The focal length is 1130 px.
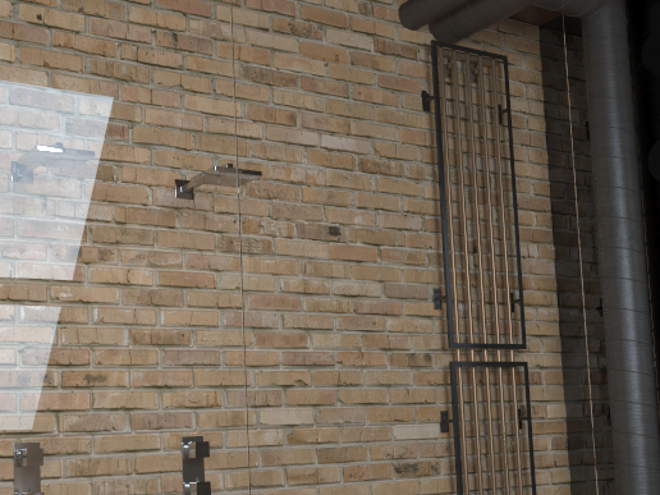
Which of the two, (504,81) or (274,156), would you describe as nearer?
(274,156)

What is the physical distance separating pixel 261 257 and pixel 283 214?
0.16 m

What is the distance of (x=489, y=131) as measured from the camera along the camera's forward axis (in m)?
4.00

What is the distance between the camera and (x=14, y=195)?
120 inches

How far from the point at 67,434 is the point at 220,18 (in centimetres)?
132

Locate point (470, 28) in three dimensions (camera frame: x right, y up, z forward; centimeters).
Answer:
(50, 77, 403)

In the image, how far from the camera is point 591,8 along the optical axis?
502 cm

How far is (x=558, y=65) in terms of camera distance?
13.9ft

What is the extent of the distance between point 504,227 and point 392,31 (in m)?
0.77

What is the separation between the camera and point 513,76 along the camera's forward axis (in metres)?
4.11

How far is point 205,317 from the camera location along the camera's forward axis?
3.27 metres

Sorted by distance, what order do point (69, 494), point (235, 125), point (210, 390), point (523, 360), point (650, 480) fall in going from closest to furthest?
1. point (69, 494)
2. point (210, 390)
3. point (235, 125)
4. point (523, 360)
5. point (650, 480)

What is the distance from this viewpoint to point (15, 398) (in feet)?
9.63

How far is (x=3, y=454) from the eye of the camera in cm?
289

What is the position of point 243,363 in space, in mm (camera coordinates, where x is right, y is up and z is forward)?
(-249, -339, 3303)

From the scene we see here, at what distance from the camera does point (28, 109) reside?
10.2 feet

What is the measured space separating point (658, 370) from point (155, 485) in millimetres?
2655

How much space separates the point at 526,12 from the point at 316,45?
97cm

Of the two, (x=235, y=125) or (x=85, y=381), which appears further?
(x=235, y=125)

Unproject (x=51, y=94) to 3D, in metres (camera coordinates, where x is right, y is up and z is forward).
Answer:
(-0.74, 0.41, 3.15)

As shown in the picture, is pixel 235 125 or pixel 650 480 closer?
pixel 235 125

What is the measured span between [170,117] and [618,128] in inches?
92.7

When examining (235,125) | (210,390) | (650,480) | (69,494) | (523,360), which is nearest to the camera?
(69,494)
